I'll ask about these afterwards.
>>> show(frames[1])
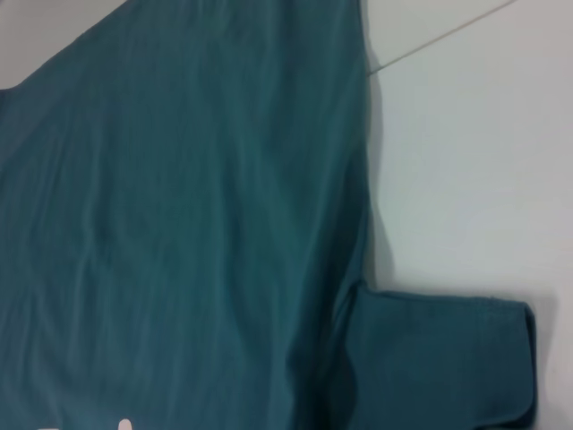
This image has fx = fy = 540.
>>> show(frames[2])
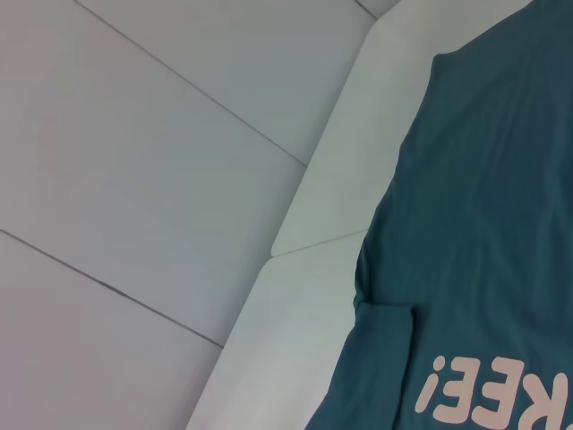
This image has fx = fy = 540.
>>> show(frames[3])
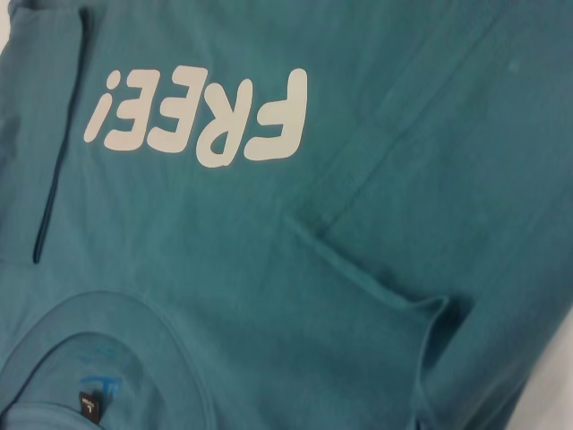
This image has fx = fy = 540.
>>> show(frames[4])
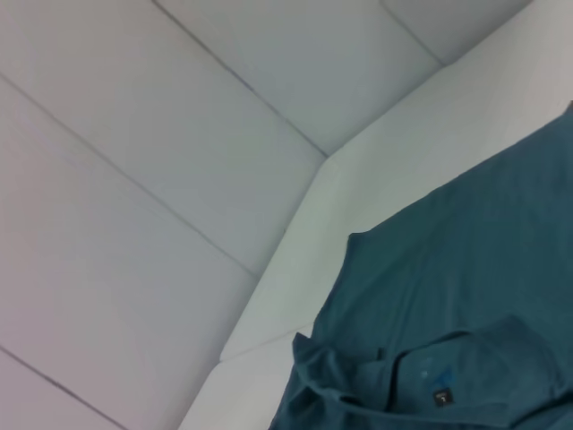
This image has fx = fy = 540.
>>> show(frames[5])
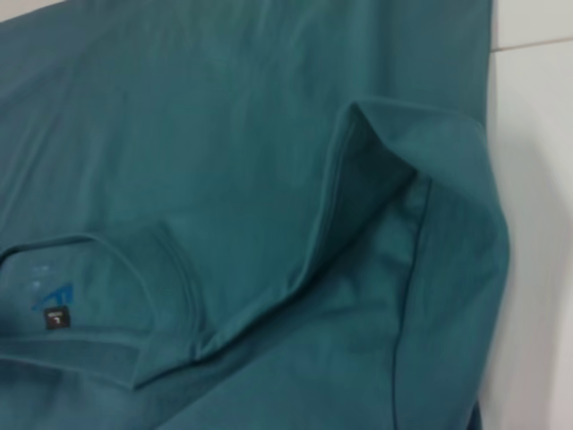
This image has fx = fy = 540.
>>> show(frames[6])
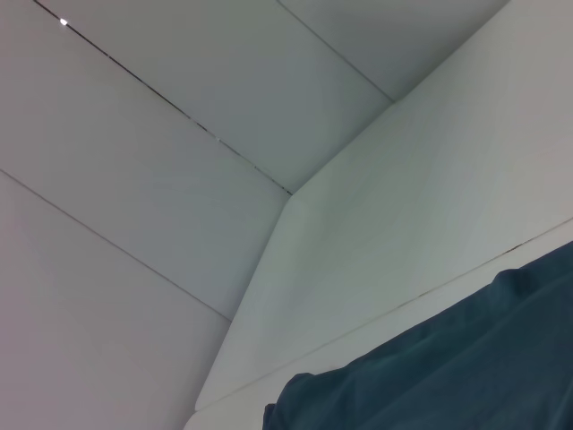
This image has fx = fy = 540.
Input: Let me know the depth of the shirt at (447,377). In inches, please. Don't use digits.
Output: Eighteen inches
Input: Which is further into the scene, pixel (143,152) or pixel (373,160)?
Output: Pixel (143,152)
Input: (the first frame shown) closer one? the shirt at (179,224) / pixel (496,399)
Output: Pixel (496,399)
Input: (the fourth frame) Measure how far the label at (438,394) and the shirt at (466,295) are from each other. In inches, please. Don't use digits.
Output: Four inches
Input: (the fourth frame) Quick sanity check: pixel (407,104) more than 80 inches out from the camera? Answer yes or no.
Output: No
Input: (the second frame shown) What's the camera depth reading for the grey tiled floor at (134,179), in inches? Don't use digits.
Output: Thirty-seven inches
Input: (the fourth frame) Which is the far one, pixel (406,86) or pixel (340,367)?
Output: Pixel (406,86)
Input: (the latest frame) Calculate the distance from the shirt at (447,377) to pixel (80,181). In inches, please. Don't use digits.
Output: Thirty-five inches
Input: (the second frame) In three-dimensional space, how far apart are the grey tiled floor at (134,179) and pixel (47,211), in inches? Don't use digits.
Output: Six inches
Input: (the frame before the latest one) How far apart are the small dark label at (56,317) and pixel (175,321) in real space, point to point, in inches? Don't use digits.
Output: Three inches
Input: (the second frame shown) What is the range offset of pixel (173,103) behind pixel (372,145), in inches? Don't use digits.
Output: Five inches
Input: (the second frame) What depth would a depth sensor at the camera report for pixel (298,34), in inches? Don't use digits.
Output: Forty-five inches
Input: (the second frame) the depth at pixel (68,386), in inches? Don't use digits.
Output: Thirty-four inches
